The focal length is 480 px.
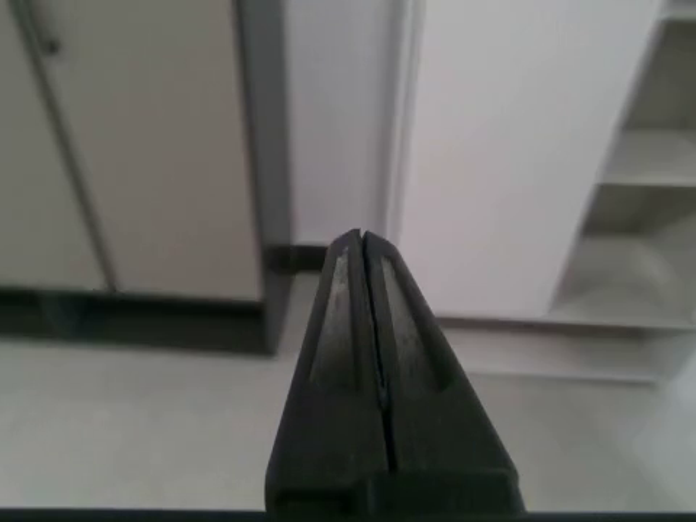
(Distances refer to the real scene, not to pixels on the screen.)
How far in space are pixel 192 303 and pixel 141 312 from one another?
99 mm

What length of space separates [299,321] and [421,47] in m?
0.56

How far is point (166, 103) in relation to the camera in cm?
57.0

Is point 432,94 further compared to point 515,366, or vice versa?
point 515,366

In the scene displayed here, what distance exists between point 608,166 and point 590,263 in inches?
8.73

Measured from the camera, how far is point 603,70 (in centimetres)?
54.3

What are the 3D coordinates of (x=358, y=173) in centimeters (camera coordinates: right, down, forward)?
(1.8, -16.7, 91.8)

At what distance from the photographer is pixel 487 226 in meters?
0.66

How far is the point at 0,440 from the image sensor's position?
27.76 inches

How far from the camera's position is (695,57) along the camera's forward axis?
0.77 metres

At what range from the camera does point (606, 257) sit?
860 mm

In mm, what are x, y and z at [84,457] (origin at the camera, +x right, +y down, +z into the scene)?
(-394, 294, 688)

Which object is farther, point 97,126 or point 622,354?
point 622,354

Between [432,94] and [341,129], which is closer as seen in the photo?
[432,94]

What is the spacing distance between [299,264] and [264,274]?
329 mm

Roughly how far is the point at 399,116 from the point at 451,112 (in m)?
0.06

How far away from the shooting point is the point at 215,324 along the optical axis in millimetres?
837

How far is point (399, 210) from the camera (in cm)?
64.8

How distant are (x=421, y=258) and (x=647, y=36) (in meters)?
0.36

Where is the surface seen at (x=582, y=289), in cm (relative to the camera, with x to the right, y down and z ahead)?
(38.1, 4.7, 80.1)

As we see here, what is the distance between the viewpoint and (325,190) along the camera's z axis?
94.5 cm
